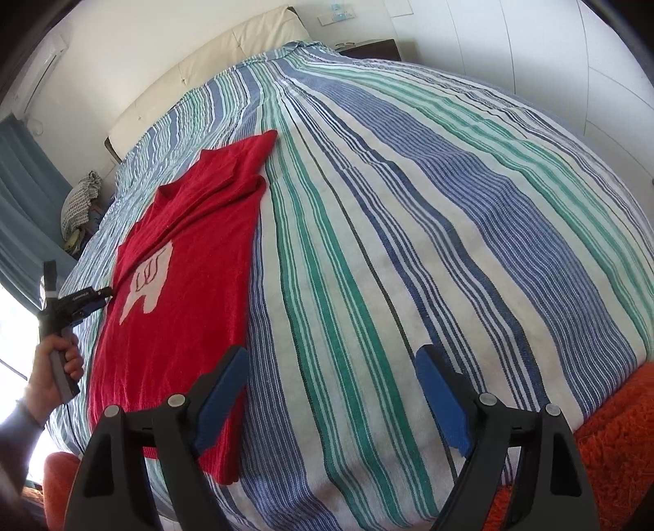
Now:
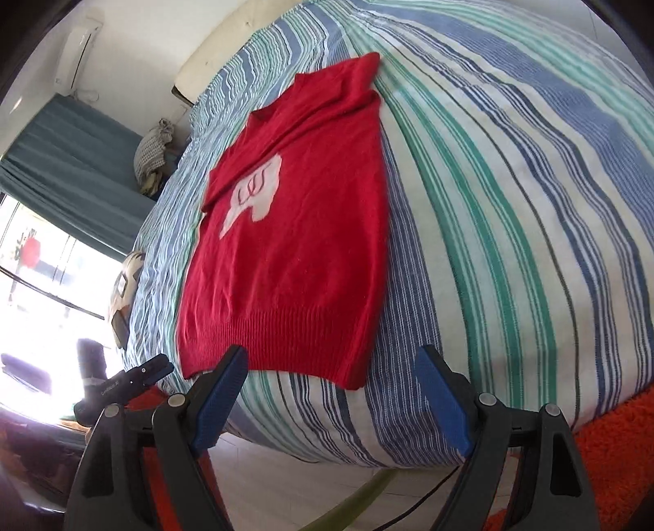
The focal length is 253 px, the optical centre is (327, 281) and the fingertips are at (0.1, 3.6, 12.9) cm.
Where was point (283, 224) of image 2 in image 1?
[165, 320]
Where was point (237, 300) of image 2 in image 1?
[131, 392]
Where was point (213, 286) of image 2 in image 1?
[114, 373]
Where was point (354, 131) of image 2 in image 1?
[232, 224]
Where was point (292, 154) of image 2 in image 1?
[181, 243]
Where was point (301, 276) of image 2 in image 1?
[176, 379]
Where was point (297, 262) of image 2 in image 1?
[174, 363]
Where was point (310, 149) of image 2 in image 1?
[195, 240]
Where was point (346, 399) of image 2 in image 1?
[228, 491]
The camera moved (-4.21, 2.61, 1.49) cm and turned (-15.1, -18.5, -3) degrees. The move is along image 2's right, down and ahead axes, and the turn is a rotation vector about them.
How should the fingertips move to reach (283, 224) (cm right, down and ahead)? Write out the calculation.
In image 1: (165, 320)
Lens distortion: too large to triangulate
Estimated depth ≈ 23.8 cm
Right of the camera ≈ -4.3 cm
Down from the camera ≈ -5.5 cm
From the fingertips = (right, down, depth) - fingertips = (-4.3, -5.5, 23.8) - (0.1, 3.6, 12.9) = (-4.4, -9.1, 10.9) cm
Between the fingers? no
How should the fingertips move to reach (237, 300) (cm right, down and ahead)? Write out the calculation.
In image 1: (131, 392)
Lens distortion: too large to triangulate
Estimated depth ≈ 24.2 cm
Right of the camera ≈ -9.0 cm
Down from the camera ≈ 1.9 cm
From the fingertips = (right, down, depth) - fingertips = (-9.0, 1.9, 24.2) - (0.1, 3.6, 12.9) = (-9.1, -1.7, 11.3) cm
Between the fingers? no
